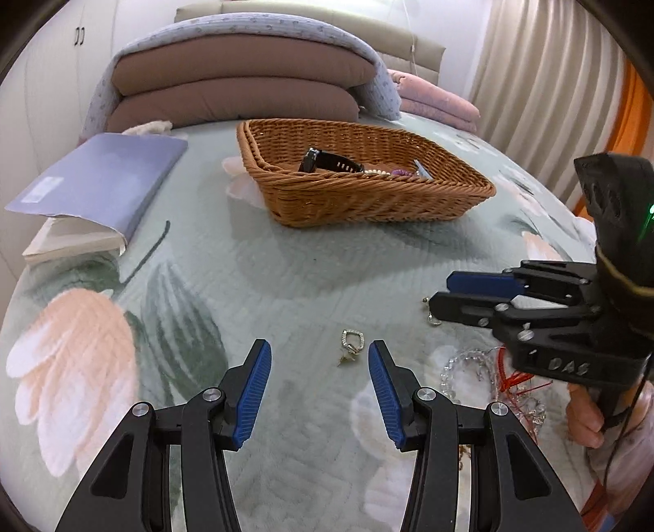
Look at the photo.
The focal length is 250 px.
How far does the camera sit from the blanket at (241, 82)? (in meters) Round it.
The blanket at (241, 82) sits about 0.40 m away.
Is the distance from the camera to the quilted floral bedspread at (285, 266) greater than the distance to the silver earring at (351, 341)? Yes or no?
Yes.
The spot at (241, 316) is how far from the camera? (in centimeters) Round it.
Its depth is about 16 cm.
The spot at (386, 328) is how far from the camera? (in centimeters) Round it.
Approximately 17 cm.
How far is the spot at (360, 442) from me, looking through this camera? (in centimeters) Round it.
11 cm, roughly.
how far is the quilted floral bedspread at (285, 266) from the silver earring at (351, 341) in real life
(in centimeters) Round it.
About 8 cm apart.
